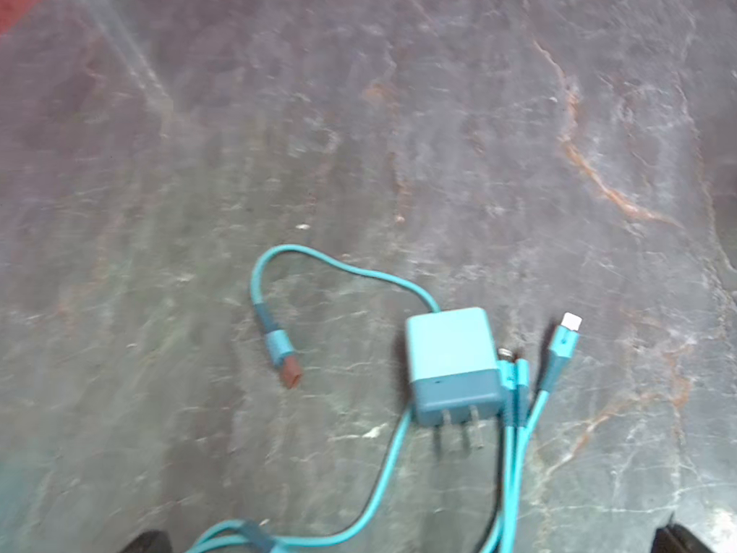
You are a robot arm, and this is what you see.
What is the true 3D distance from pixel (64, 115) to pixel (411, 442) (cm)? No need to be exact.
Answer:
41
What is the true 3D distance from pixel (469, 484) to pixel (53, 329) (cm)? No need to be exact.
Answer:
27
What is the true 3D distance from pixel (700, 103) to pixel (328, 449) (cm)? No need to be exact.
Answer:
31
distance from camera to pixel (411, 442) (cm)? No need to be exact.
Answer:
24
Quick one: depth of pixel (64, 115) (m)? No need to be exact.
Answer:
0.45
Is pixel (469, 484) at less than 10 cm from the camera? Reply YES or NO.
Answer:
NO
